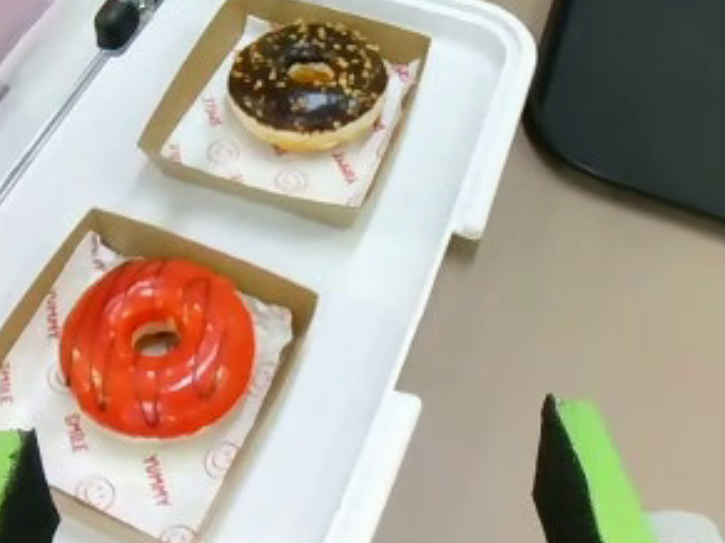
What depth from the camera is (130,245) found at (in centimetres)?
45.3

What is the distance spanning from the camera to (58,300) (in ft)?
1.43

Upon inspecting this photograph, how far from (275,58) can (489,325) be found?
20.1 cm

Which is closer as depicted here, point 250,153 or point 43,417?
point 43,417

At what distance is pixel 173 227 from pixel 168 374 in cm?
11.0

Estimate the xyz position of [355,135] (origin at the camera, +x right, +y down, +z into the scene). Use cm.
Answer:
(-0.4, -7.6, 50.8)

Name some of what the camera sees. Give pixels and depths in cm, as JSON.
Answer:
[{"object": "donut", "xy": [153, 347], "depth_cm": 42.2}, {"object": "black tray", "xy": [718, 53], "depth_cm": 60.4}]

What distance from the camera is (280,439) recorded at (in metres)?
0.43

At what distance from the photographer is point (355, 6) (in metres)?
0.57

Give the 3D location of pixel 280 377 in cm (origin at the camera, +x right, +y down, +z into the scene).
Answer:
(-3.8, 5.0, 42.4)

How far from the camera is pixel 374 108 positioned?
20.24 inches

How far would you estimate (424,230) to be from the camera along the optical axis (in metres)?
0.50

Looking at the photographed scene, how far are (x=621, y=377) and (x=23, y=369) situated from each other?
1.003ft

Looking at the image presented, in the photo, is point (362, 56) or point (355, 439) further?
point (362, 56)

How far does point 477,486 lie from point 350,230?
0.509 feet

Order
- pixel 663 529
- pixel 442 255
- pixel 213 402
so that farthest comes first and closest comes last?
1. pixel 442 255
2. pixel 213 402
3. pixel 663 529

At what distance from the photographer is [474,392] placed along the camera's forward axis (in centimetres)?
45.6

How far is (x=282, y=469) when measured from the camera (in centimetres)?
41.9
